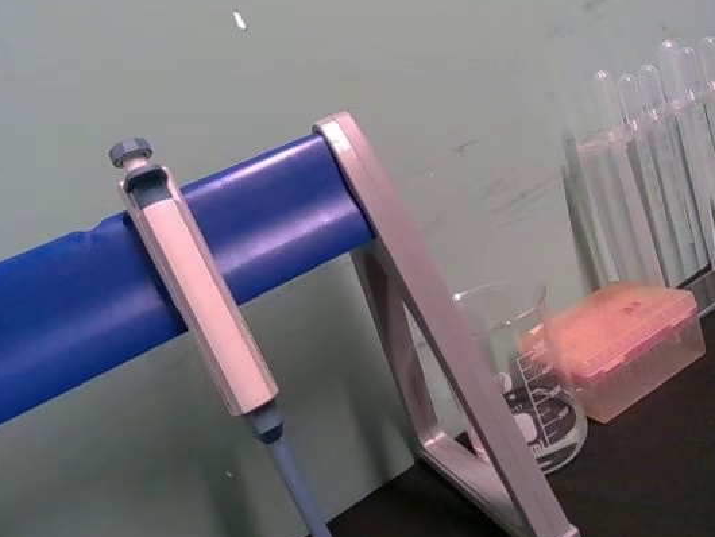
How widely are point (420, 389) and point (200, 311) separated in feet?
0.783

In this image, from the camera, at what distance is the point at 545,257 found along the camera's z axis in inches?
21.29

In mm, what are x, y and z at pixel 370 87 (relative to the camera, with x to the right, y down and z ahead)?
(12, -156, 458)

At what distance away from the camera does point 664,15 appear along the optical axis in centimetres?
57.2

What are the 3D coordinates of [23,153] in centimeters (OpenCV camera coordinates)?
(-23.2, -8.0, 37.8)

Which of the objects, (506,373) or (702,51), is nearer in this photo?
(506,373)

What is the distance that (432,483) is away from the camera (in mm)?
450

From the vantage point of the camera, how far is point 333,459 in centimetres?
47.1

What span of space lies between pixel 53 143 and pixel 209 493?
0.291 metres

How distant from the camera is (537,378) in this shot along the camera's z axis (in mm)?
380

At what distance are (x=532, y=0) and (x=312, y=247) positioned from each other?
1.268 ft

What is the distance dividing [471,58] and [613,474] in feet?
1.219

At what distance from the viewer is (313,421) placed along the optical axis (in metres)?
0.465

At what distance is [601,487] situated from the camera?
35.9 cm

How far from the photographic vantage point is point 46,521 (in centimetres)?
39.3

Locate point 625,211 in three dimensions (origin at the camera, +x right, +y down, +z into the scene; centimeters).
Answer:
(27.7, -5.9, 53.5)

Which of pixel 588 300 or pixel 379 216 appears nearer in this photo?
pixel 379 216

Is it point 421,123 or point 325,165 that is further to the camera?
point 421,123

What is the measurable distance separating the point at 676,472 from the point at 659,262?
260 mm

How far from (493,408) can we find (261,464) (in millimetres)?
229

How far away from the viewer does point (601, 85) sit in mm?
541
